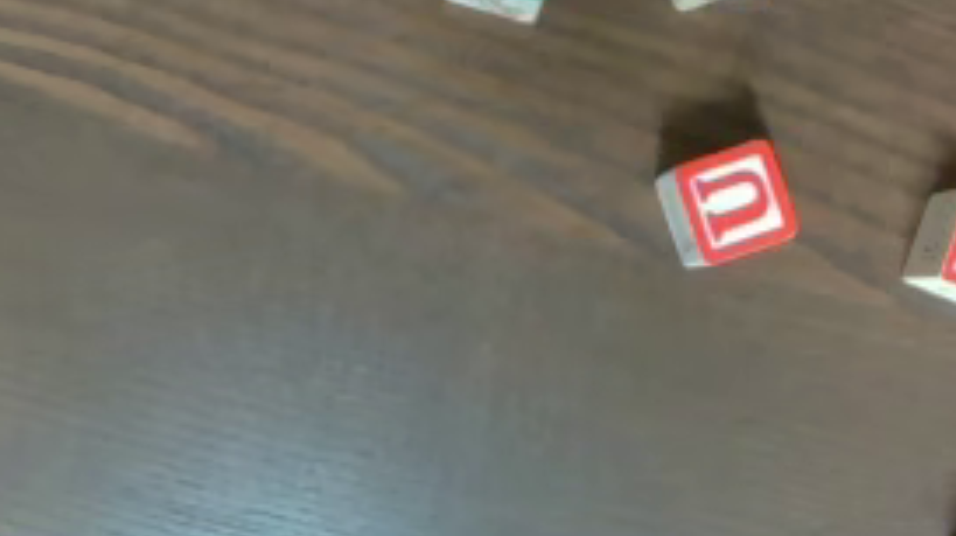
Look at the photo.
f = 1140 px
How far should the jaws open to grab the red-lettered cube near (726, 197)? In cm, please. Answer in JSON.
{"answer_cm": 3.6}

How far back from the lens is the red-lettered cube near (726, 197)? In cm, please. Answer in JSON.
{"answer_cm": 33.2}

